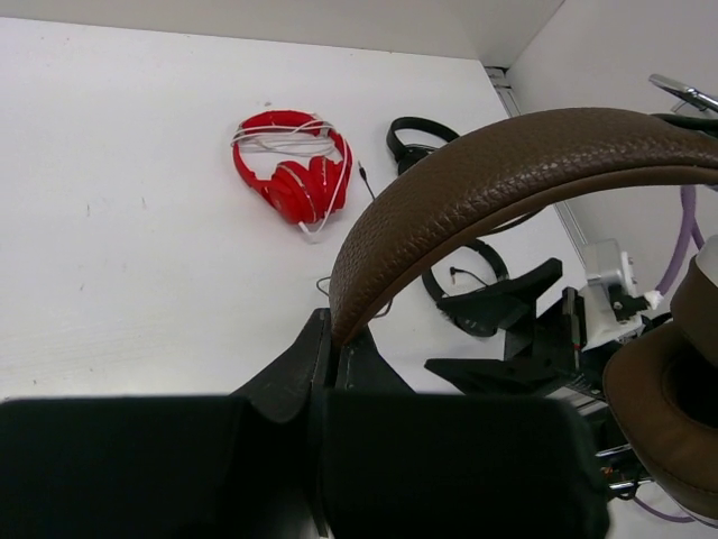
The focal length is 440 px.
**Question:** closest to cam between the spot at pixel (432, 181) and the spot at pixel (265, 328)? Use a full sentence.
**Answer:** Looking at the spot at pixel (432, 181) and the spot at pixel (265, 328), what sits nearer the lens is the spot at pixel (432, 181).

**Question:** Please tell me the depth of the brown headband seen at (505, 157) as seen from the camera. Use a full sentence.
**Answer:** Along the camera's viewing axis, the brown headband seen at (505, 157) is 9.5 cm out.

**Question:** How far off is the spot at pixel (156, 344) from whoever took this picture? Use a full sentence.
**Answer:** In this image, the depth of the spot at pixel (156, 344) is roughly 51.0 cm.

